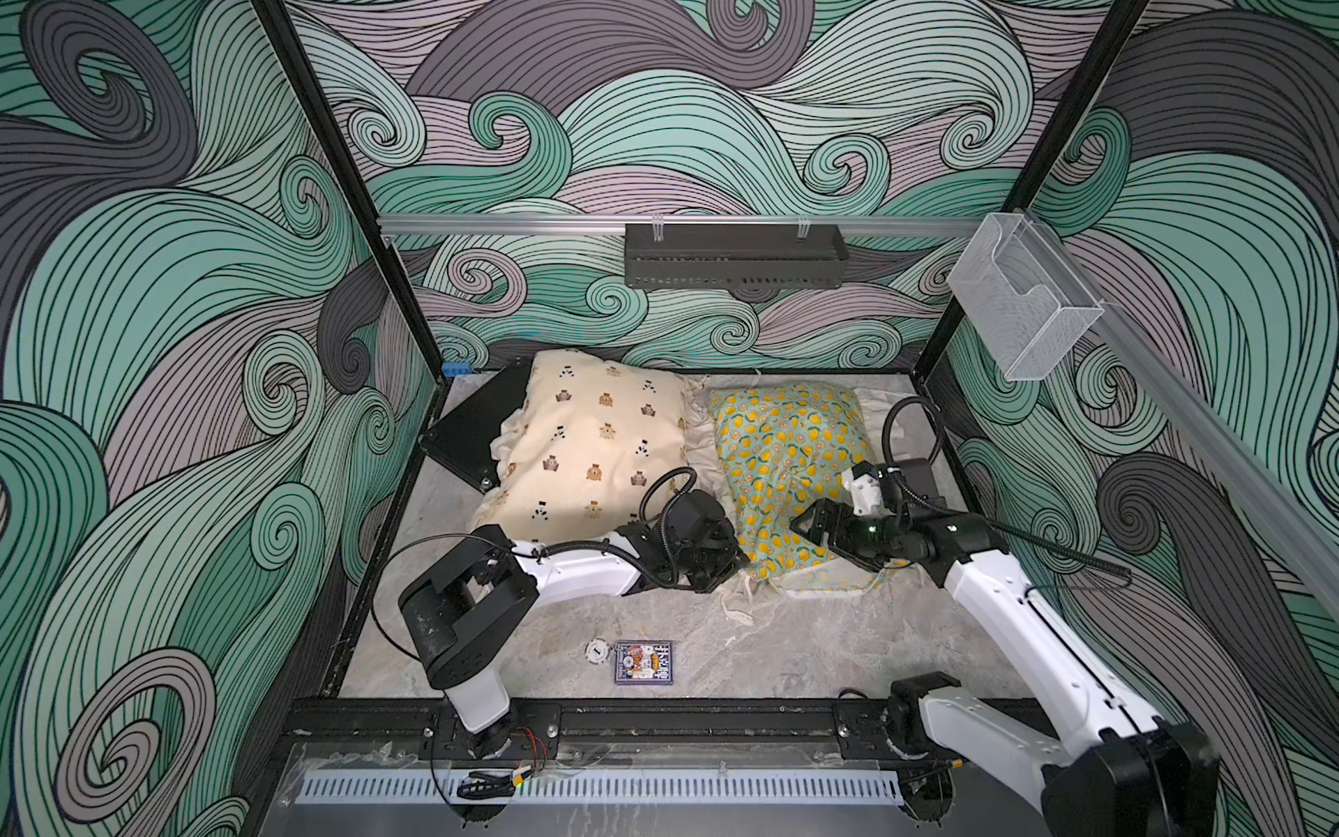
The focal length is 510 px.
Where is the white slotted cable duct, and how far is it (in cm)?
(865, 786), 70.8 cm
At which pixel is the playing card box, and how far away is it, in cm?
(635, 662), 79.9 cm
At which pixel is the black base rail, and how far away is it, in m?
(537, 720), 0.757 m
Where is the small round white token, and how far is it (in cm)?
(596, 651), 82.5 cm
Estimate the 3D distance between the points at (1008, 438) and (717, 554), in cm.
65.8
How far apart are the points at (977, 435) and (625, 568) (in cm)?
87.3
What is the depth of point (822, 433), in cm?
98.6
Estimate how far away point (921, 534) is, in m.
0.575
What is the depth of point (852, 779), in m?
0.716
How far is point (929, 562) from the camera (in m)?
0.561
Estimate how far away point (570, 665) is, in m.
0.815
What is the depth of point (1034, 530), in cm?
91.9
